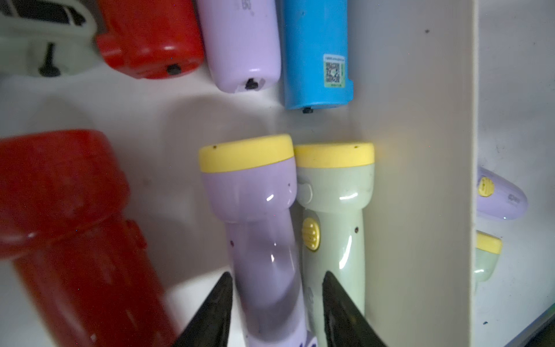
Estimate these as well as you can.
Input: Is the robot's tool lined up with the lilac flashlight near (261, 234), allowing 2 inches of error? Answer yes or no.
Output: yes
